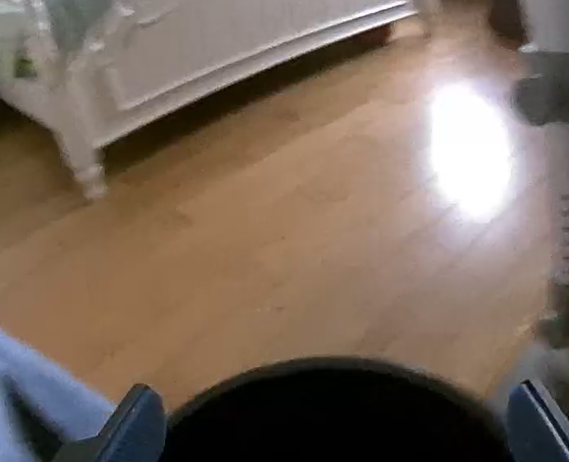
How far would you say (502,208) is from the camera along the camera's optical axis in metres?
1.195

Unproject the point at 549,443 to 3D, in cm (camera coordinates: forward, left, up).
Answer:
(8.6, -5.3, -4.2)

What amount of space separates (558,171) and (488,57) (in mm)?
1862

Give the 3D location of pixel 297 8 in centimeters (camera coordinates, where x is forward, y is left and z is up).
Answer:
(190.5, -4.0, 89.2)

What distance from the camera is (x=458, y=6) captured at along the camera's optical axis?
9.597ft

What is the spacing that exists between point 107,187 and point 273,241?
72.5 cm

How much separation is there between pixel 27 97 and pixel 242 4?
0.943 m

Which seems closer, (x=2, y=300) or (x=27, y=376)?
(x=27, y=376)

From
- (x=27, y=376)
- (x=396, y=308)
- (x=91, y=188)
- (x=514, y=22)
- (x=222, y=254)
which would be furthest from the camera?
(x=514, y=22)

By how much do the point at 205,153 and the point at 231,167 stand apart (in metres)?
0.177

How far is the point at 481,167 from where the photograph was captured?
4.452 feet

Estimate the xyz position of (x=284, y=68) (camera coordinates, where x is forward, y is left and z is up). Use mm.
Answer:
(2304, 8, 761)

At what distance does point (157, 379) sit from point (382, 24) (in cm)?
196.6

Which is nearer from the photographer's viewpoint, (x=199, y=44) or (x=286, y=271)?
(x=286, y=271)

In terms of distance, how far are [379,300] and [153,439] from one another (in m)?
0.947

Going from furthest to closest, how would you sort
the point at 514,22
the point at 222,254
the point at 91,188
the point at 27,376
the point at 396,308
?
1. the point at 514,22
2. the point at 91,188
3. the point at 222,254
4. the point at 396,308
5. the point at 27,376

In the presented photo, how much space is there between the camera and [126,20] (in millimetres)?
1422

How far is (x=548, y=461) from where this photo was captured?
85 millimetres

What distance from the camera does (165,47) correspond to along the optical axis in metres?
1.598

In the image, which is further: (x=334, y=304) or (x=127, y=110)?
(x=127, y=110)

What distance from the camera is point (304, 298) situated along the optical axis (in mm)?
1064

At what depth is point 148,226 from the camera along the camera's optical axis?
1.402 meters

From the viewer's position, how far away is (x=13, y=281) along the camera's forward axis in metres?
1.324
